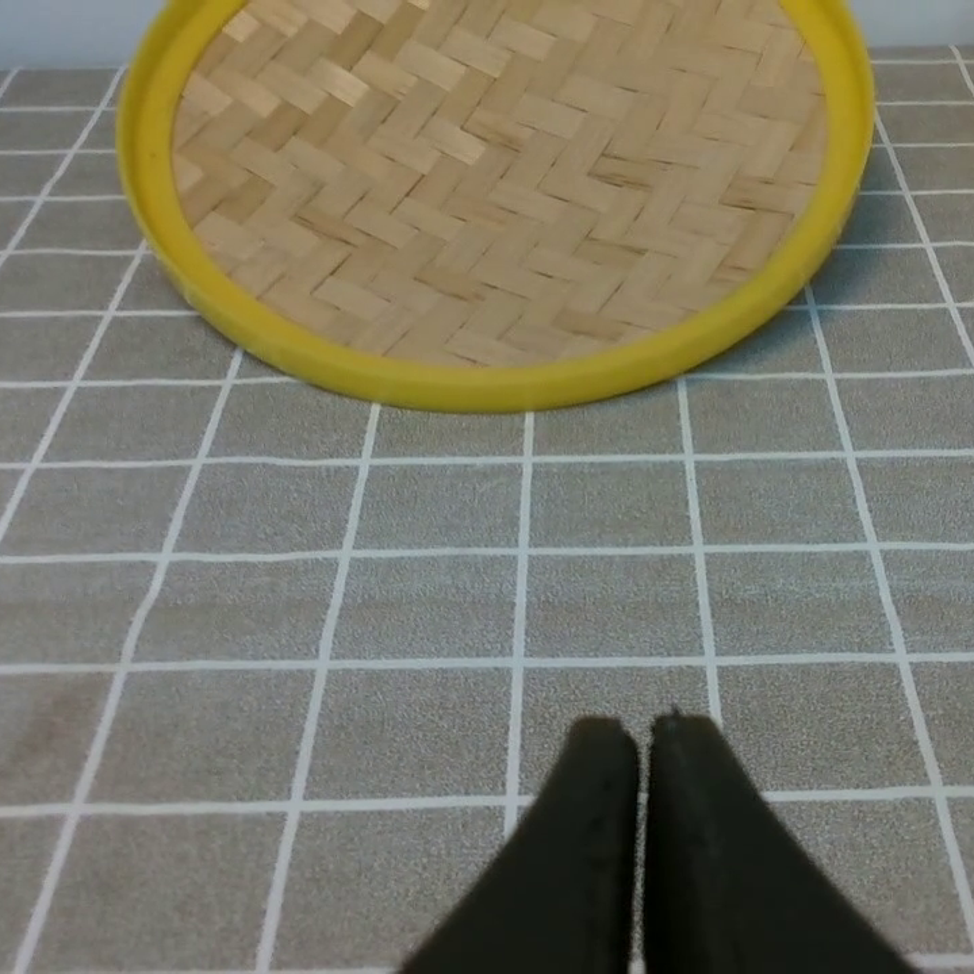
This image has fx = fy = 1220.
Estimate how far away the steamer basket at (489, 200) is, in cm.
39.1
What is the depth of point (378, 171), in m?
0.43
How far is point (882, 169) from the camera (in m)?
0.49
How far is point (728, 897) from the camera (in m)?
0.08
